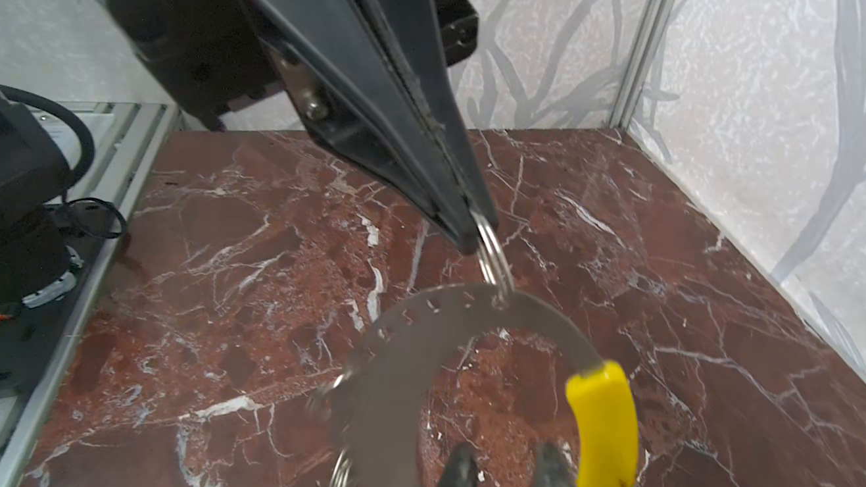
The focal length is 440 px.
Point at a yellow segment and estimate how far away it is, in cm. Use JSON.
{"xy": [605, 439], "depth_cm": 12.2}
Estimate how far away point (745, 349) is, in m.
0.467
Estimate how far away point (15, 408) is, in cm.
31.2
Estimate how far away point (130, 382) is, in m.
0.338
